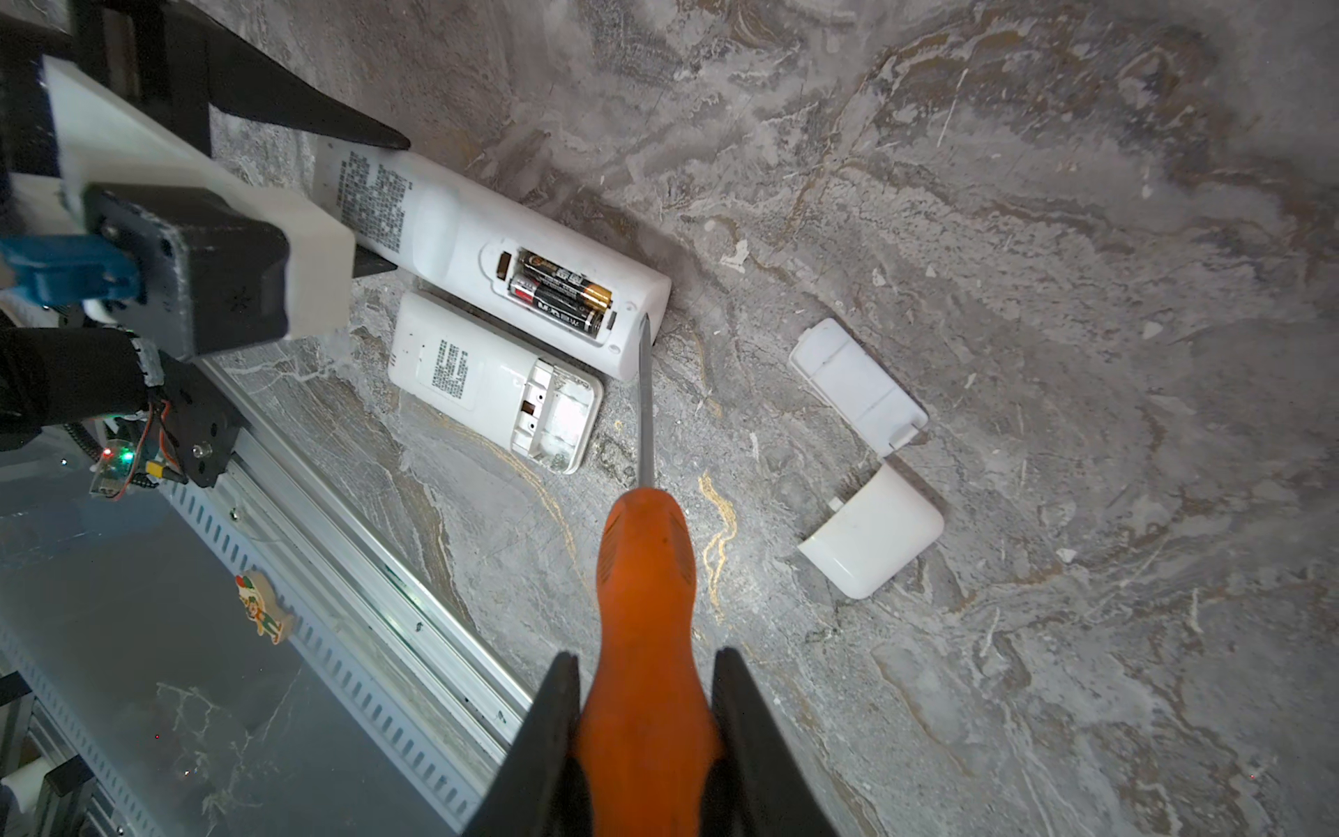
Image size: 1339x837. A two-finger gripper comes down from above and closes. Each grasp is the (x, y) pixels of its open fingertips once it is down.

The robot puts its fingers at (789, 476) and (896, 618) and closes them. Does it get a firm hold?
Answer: Yes

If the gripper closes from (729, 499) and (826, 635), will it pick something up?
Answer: No

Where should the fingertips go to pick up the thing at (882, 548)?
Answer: [[814, 476], [921, 580]]

